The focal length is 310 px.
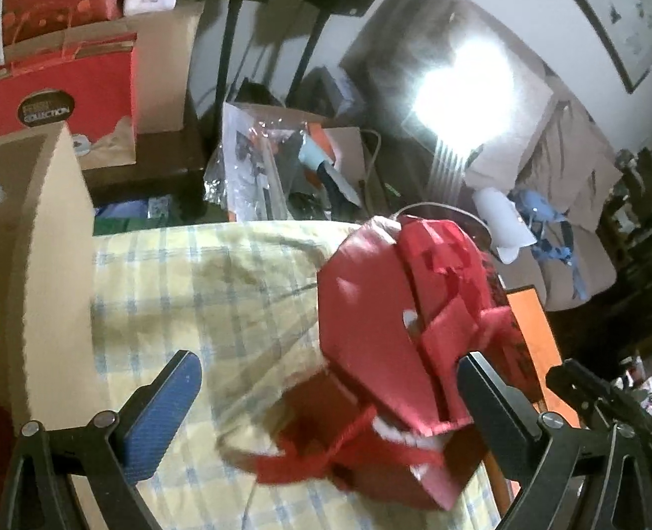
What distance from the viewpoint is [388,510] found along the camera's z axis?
0.665 feet

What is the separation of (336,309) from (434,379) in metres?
0.068

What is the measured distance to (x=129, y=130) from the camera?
41.3cm

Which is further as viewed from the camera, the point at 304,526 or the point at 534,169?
the point at 534,169

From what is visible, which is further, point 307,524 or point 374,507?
point 374,507

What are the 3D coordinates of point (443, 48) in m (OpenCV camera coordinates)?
(0.306, -0.567, 0.617)

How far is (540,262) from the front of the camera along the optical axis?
892mm

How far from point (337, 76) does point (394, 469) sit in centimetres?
95.9

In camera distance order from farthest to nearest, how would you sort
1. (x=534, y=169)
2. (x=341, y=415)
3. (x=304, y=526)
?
1. (x=534, y=169)
2. (x=304, y=526)
3. (x=341, y=415)

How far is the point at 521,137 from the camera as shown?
83.6cm

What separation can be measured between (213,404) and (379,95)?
0.789m

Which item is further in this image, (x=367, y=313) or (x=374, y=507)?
(x=374, y=507)

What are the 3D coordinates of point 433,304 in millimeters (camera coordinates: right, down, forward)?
(68, 25, 184)

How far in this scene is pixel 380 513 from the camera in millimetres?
199

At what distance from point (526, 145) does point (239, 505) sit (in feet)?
3.974

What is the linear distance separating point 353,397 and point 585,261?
162.0 cm

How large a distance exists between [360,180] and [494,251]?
1.368ft

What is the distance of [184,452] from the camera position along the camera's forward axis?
0.178 m

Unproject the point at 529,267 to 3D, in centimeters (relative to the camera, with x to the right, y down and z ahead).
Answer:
(65.8, 0.8, 84.4)

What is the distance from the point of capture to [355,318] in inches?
6.44

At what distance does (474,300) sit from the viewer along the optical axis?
188 mm

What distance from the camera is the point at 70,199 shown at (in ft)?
0.533

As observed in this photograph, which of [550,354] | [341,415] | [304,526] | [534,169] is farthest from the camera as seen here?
[534,169]
